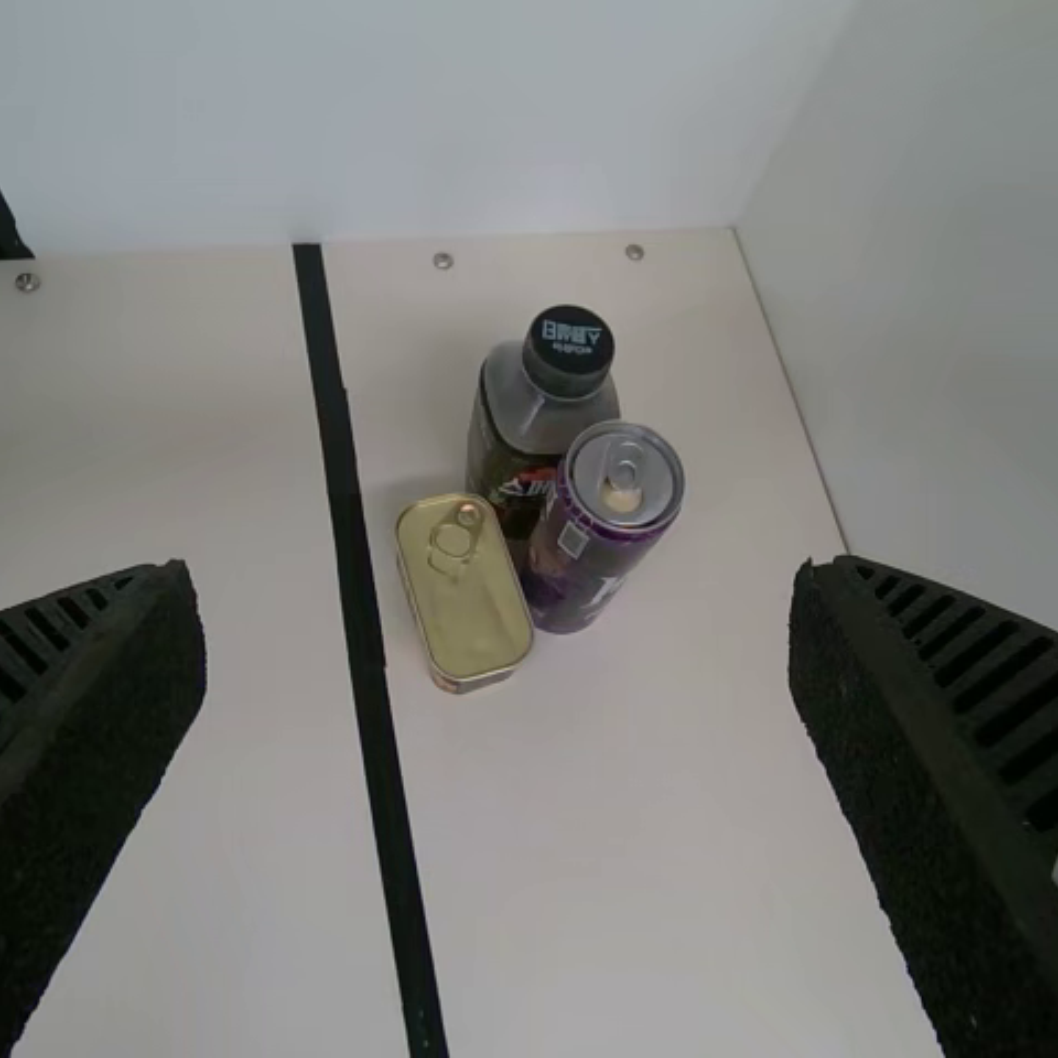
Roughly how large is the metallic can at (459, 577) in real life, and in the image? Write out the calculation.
True span ~ 10.3 cm
Endpoints: (434, 499), (492, 681)
Span in pixels = sqrt((492 - 434)**2 + (681 - 499)**2) = 191 px
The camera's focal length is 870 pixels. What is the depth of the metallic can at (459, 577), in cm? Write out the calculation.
Distance = focal length * true span / span in pixels = 870 * 10.3 / 191 = 46.9 cm
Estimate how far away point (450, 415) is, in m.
0.55
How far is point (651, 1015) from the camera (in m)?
0.44
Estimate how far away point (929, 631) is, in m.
0.09
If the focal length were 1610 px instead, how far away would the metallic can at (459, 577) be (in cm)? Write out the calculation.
Distance = focal length * true span / span in pixels = 1610 * 10.3 / 191 = 86.8 cm
